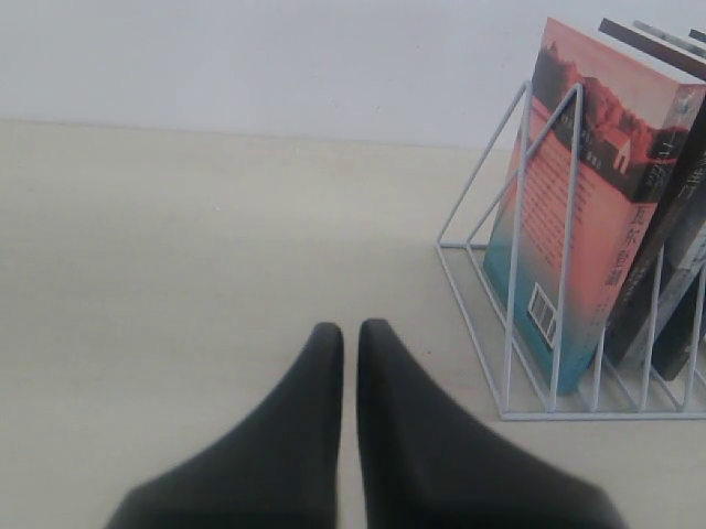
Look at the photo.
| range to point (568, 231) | 35.3 centimeters |
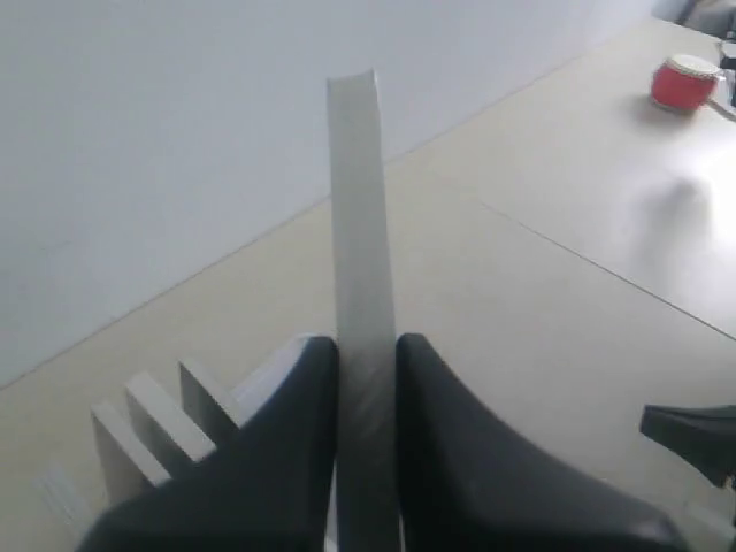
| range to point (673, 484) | 62.6 centimeters |
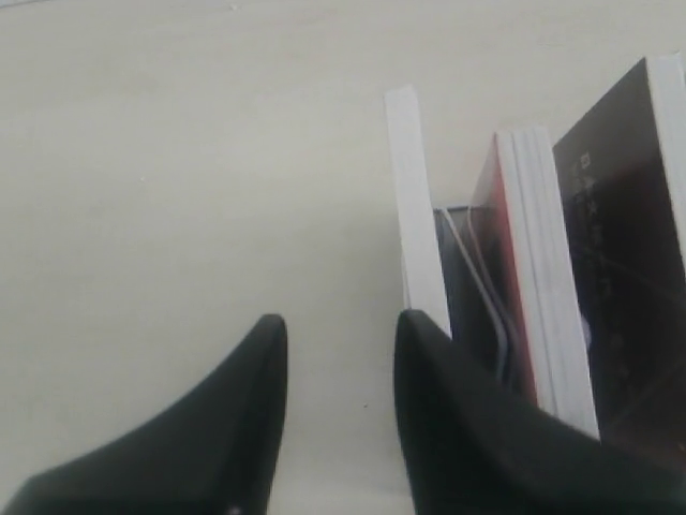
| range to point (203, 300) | 39.7 centimeters |
